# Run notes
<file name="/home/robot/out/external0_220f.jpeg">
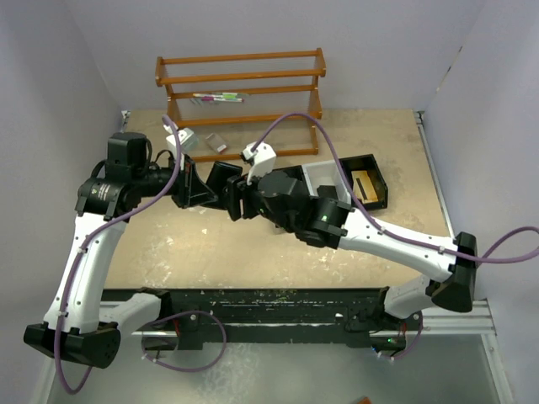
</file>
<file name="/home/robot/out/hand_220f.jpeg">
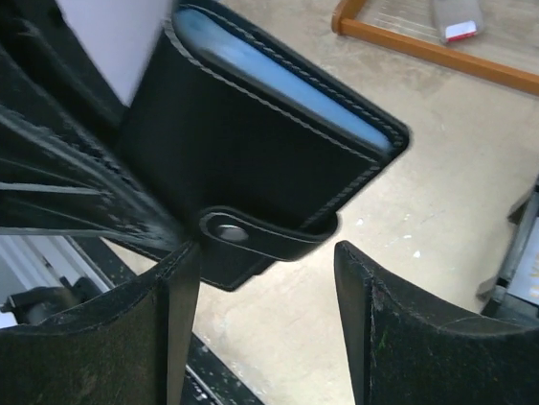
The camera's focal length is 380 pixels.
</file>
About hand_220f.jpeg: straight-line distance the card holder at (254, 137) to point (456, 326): 7 cm.
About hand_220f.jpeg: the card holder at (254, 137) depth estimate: 10 cm.
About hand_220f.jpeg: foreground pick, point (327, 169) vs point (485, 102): Point (327, 169).
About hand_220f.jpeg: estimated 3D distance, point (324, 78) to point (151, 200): 7 cm.
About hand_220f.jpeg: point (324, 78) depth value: 10 cm.
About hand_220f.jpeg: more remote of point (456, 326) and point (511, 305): Point (511, 305).
